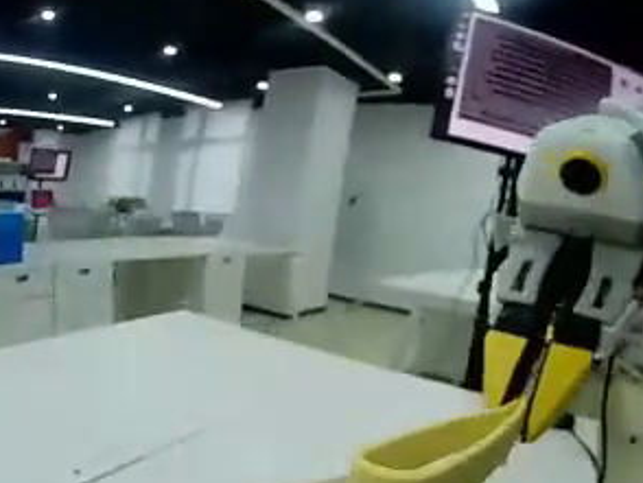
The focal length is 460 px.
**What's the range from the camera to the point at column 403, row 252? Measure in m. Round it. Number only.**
5.0

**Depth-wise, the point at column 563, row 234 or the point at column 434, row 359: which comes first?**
point at column 563, row 234

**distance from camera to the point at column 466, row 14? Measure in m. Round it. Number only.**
0.9

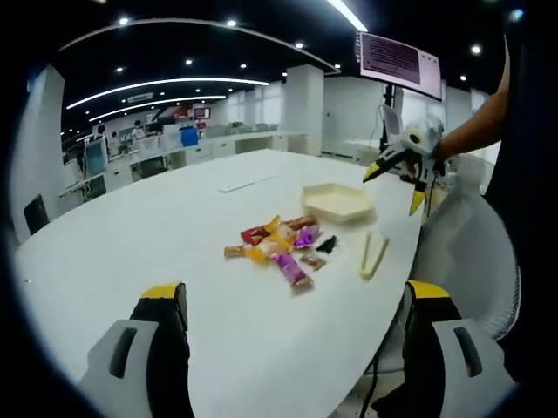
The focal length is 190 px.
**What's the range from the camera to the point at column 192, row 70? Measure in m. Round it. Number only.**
3.4

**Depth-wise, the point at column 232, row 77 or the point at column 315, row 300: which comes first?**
point at column 315, row 300

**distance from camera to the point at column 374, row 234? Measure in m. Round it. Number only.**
0.4

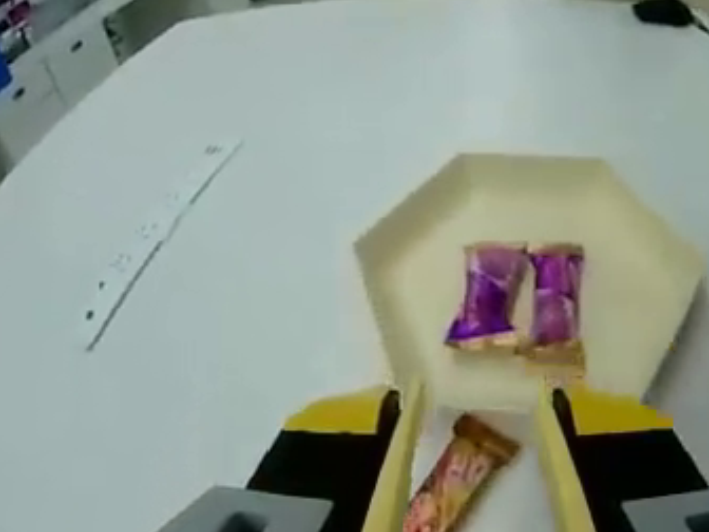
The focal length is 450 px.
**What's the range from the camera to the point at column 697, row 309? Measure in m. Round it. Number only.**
0.2

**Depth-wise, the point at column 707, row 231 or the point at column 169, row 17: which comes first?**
point at column 707, row 231

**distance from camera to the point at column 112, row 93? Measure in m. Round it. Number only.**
0.8

